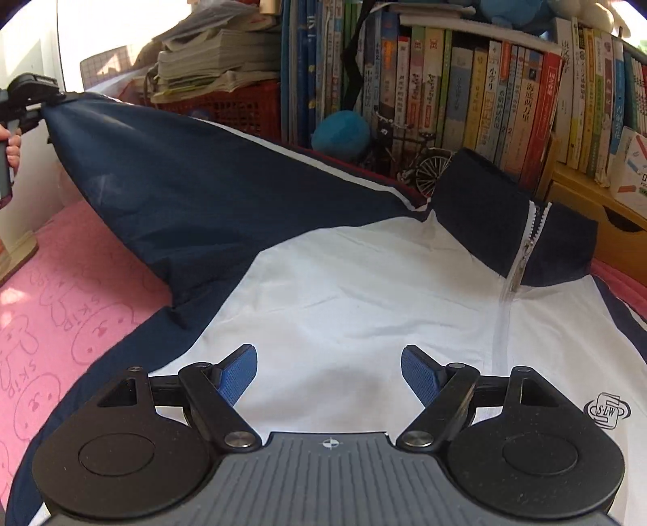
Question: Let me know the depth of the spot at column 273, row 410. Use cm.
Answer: Estimated at 16.3 centimetres.

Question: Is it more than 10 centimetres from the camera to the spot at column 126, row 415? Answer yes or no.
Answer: no

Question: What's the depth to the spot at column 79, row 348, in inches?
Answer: It's 7.8 inches away.

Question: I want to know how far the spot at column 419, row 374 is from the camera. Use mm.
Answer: 108 millimetres, roughly.

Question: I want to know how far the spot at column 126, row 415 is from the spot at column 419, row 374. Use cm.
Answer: About 9.8 centimetres apart.

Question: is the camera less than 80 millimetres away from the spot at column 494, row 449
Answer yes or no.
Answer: yes

